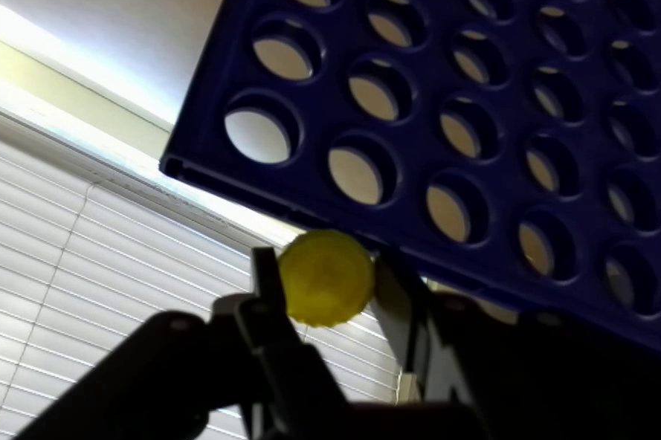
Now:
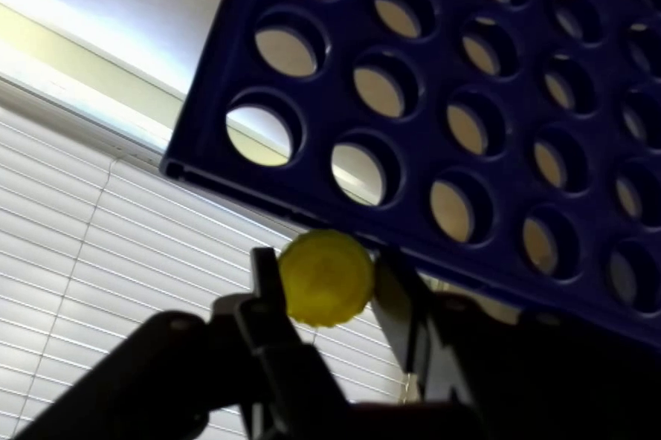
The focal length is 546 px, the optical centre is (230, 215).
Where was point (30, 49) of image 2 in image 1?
[9, 75]
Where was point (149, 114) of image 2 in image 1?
[128, 140]
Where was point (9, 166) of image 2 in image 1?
out of view
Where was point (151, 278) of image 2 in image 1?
[126, 306]
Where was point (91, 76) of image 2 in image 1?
[70, 103]
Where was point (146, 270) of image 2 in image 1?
[122, 297]
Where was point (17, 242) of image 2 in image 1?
out of view
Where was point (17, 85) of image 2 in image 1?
out of view
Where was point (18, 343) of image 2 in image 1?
out of view
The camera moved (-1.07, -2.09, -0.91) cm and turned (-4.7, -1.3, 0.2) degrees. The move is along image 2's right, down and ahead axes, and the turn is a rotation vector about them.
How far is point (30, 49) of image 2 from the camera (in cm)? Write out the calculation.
Same point in image 1: (9, 75)
Lens distortion: small
Without the rotation = (9, 75) rotated by (4.7, 1.3, -0.2) degrees = (17, 28)
Shift in y = 28 − 49 = -21 px
Pixels from centre = 28 − 215 = -187 px
Depth = (focal length × move down − pixels from centre × move ahead) ÷ shift = (546 × (-2.09) − (-187) × (-0.91)) ÷ (-21) = (-1141.14 − 170.17) ÷ (-21) = -1311.31 ÷ (-21) = 62.4 cm
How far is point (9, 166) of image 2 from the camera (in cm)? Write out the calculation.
Same point in image 1: out of view, so can't triangulate
Estimated depth ≈ 57.4 cm
